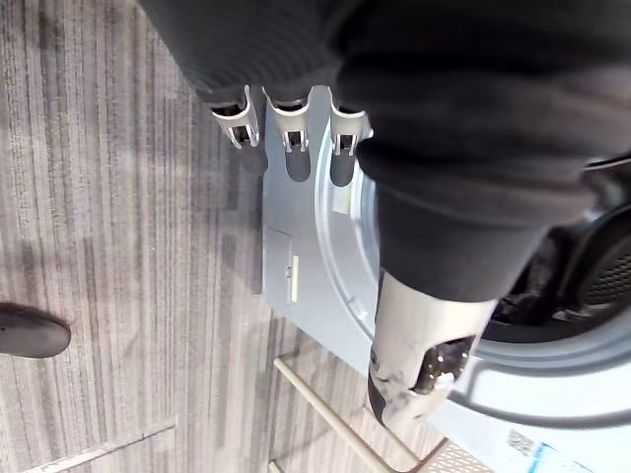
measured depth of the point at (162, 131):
45.7cm
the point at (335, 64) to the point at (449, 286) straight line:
5.2cm
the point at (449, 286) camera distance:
6.6cm
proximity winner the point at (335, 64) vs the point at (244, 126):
the point at (335, 64)
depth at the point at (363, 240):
37.9cm
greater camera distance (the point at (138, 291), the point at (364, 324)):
the point at (138, 291)
